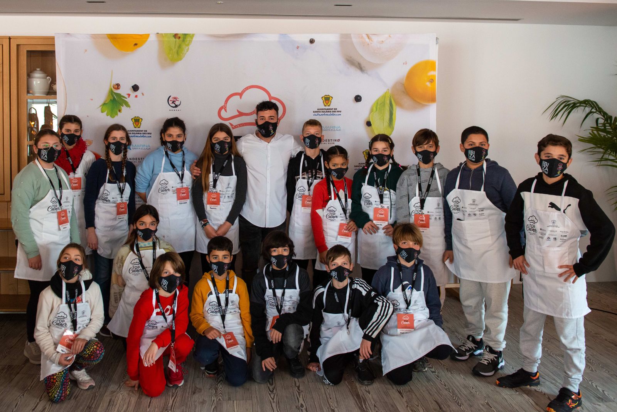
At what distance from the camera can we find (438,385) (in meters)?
2.88

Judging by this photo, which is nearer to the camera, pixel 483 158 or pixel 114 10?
pixel 483 158

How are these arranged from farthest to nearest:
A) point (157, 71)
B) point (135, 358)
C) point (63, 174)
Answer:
point (157, 71) → point (63, 174) → point (135, 358)

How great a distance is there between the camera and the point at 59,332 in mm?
2771

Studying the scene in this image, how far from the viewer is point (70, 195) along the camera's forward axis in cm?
332

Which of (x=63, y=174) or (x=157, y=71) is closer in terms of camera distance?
(x=63, y=174)

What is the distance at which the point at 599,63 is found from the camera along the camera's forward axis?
477cm

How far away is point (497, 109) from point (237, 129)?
258 centimetres

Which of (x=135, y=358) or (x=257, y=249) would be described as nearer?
(x=135, y=358)

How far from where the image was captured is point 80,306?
2.83 metres

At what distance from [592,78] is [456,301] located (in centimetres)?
265

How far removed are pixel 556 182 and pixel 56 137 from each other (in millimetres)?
3119

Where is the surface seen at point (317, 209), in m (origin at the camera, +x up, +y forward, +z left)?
(-0.03, 3.46, -0.06)

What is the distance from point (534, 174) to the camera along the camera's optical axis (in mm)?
4828

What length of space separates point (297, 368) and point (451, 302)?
2.00 meters

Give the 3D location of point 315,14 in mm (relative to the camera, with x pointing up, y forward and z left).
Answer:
(1733, 4293, -61)

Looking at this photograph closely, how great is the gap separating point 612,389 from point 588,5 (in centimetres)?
315

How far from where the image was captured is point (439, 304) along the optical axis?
305 centimetres

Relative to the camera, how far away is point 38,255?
3.10 meters

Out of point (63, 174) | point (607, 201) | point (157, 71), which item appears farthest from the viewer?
point (607, 201)

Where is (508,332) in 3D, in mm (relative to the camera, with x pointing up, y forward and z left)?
(-983, 3701, -1554)

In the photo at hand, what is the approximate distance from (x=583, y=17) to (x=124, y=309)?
185 inches

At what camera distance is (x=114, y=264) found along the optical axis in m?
3.23
